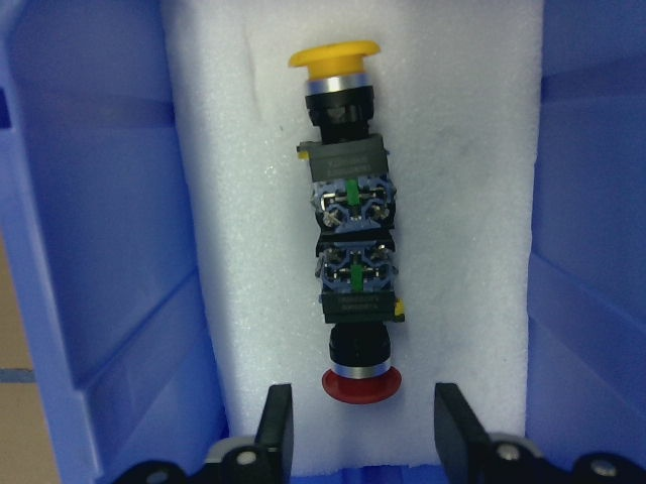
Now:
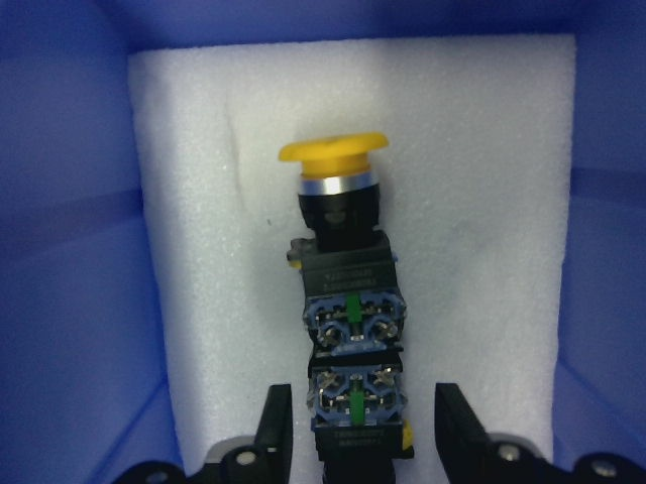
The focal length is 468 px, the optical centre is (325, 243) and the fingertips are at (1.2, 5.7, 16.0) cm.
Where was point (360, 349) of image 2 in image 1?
[358, 227]
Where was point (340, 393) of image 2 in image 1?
[342, 266]
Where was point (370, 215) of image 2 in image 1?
[366, 110]
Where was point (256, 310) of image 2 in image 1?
[272, 206]
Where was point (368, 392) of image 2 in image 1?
[366, 265]
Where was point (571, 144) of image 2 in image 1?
[541, 57]
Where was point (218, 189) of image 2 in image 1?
[238, 100]
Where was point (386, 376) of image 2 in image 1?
[380, 251]
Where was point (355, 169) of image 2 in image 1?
[352, 71]
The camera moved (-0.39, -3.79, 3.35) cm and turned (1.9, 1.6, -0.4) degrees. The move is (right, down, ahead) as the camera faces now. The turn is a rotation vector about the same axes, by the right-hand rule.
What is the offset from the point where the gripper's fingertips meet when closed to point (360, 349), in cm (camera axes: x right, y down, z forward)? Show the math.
In image 1: (358, 227)
Lens distortion: small
Without the rotation = (358, 227) rotated by (-1.9, -1.6, 0.4) degrees = (345, 243)
Parallax in y = 243 - 349 = -106 px
Pixels from centre = 243 - 243 = 0 px
Depth = (focal length × move down - pixels from centre × move ahead) / parallax = (468 × (-3.79) - 0 × 3.35) / (-106) = (-1773.72 - 0) / (-106) = -1773.72 / (-106) = 16.7 cm
Right of the camera = (x - centre x) × depth / focal length = (360 - 325) × 16.7 / 468 = 1.2 cm
Down from the camera = (y - centre y) × depth / focal length = (349 - 243) × 16.7 / 468 = 3.8 cm
Offset = (right, down, depth) - fingertips = (1.2, 3.8, 16.7) - (1.2, 5.7, 16.0) = (0.0, -1.9, 0.7) cm
Between the fingers? no
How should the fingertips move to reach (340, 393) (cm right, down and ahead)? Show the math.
In image 1: (342, 266)
Lens distortion: small
Without the rotation = (342, 266) rotated by (-1.9, -1.6, 0.4) degrees = (329, 282)
Parallax in y = 282 - 393 = -111 px
Pixels from centre = 282 - 243 = 39 px
Depth = (focal length × move down - pixels from centre × move ahead) / parallax = (468 × (-3.79) - 39 × 3.35) / (-111) = (-1773.72 - 130.65) / (-111) = -1904.37 / (-111) = 17.2 cm
Right of the camera = (x - centre x) × depth / focal length = (340 - 325) × 17.2 / 468 = 0.6 cm
Down from the camera = (y - centre y) × depth / focal length = (393 - 243) × 17.2 / 468 = 5.5 cm
Offset = (right, down, depth) - fingertips = (0.6, 5.5, 17.2) - (1.2, 5.7, 16.0) = (-0.6, -0.2, 1.2) cm
Between the fingers? maybe
